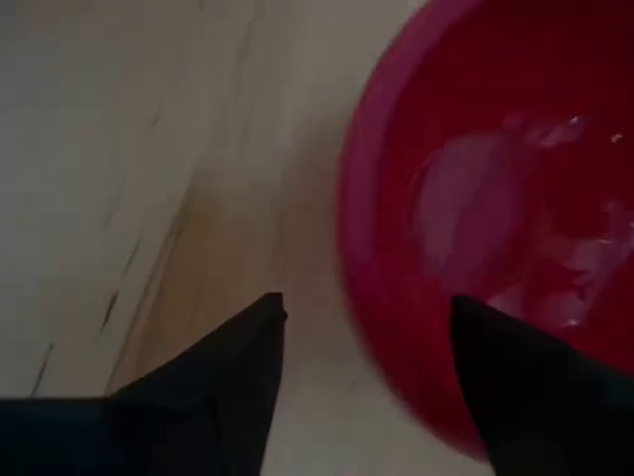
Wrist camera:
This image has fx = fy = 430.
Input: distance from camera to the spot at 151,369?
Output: 0.120 metres.
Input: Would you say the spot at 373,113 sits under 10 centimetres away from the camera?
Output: Yes.
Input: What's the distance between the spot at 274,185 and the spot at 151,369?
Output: 0.062 metres.
